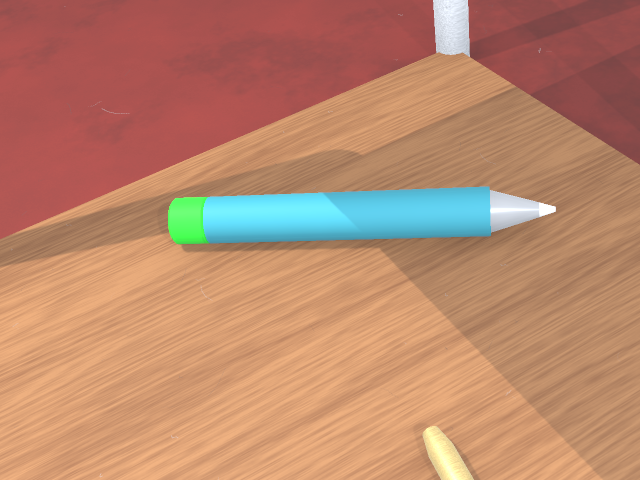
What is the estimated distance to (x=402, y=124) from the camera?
36.2 cm

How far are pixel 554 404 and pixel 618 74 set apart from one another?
0.194 m

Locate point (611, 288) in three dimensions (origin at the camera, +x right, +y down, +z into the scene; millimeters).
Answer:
(96, 16, 274)

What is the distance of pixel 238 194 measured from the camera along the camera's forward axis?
342 millimetres

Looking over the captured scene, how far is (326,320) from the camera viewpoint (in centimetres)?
28.2

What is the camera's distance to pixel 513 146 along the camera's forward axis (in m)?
0.338

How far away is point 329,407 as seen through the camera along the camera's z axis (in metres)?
0.255

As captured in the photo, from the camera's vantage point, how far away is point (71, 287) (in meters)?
0.314

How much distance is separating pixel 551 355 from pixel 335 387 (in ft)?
0.223

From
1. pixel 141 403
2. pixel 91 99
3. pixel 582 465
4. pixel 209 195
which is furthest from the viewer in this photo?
pixel 91 99

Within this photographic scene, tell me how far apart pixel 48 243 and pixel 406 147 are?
0.500 feet

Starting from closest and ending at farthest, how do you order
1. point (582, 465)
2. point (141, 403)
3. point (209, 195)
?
point (582, 465), point (141, 403), point (209, 195)

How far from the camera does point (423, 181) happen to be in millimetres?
330

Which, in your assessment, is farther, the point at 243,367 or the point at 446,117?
the point at 446,117

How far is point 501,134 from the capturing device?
346 millimetres

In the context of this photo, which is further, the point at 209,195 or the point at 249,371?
the point at 209,195

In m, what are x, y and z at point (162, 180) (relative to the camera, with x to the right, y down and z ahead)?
(-0.068, -0.026, 0.357)

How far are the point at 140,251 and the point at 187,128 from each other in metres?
0.094

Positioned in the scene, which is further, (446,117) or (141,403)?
(446,117)

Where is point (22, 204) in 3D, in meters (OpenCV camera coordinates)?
(-0.133, -0.016, 0.371)

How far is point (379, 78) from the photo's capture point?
39.2 centimetres

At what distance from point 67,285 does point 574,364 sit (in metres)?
0.186

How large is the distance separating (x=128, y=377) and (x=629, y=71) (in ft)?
0.851
